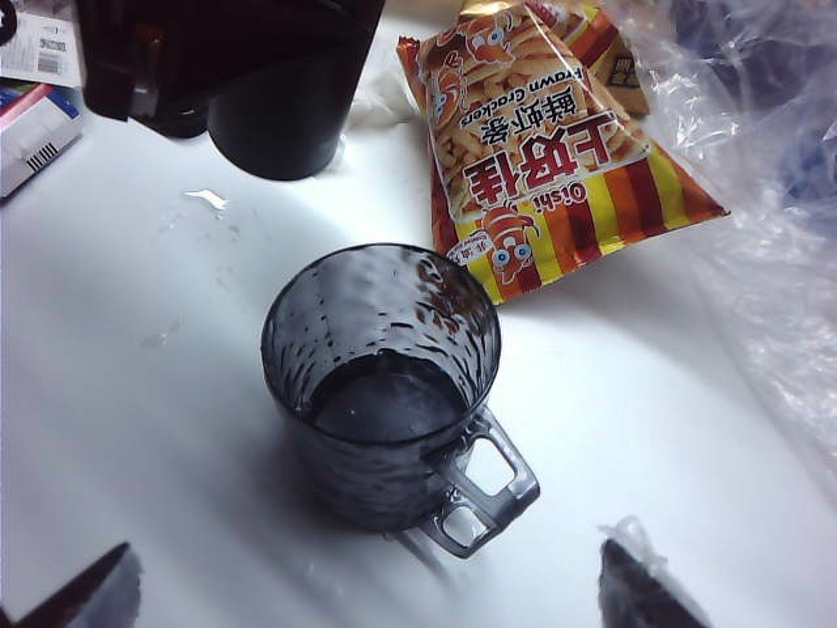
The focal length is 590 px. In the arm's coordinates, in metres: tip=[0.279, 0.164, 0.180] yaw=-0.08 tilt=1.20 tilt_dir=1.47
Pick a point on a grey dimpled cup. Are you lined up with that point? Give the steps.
Grey dimpled cup: at (379, 380)
Spot straight below the gripper: below the picture
Offset right in the picture ≈ -0.009 m
Offset up in the picture ≈ 0.114 m
Picture right, in the arm's axes = (cos(yaw), sin(yaw)) = (cos(-0.08), sin(-0.08)) = (0.997, -0.080)
Picture up, in the arm's axes = (-sin(yaw), cos(yaw)) = (0.080, 0.997)
Move = offset right · picture right + offset up · picture up = -0.009 · (0.997, -0.080) + 0.114 · (0.080, 0.997) = (0.000, 0.114) m
Goal = tip + move = (0.279, 0.164) + (0.000, 0.114) = (0.279, 0.278) m
Distance to move = √(0.000² + 0.114²) = 0.114 m
Lined up (within 0.02 m)? 0.114 ≥ 0.02, so no
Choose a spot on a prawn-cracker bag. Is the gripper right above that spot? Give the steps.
Prawn-cracker bag: at (549, 144)
Spot straight below the gripper: below the picture
Offset right in the picture ≈ 0.071 m
Offset up in the picture ≈ 0.221 m
Picture right, in the arm's axes = (cos(yaw), sin(yaw)) = (cos(-0.08), sin(-0.08)) = (0.997, -0.080)
Picture up, in the arm's axes = (-sin(yaw), cos(yaw)) = (0.080, 0.997)
Move = offset right · picture right + offset up · picture up = 0.071 · (0.997, -0.080) + 0.221 · (0.080, 0.997) = (0.088, 0.215) m
Goal = tip + move = (0.279, 0.164) + (0.088, 0.215) = (0.367, 0.379) m
Distance to move = √(0.088² + 0.215²) = 0.232 m
Lined up (within 0.02 m)? 0.232 ≥ 0.02, so no
